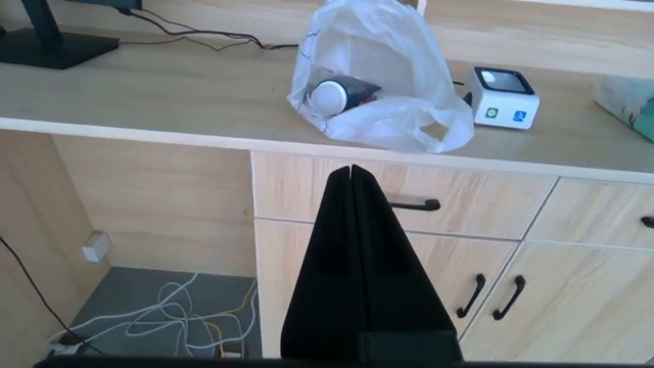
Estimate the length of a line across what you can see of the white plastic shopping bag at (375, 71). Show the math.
Real size ≈ 24.8 cm
Opposite edges: (298, 57), (451, 85)
Size in pixels = √((451 − 298)² + (85 − 57)²) = 156 px
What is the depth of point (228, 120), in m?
0.492
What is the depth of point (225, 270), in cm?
143.3
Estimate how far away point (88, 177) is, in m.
1.136
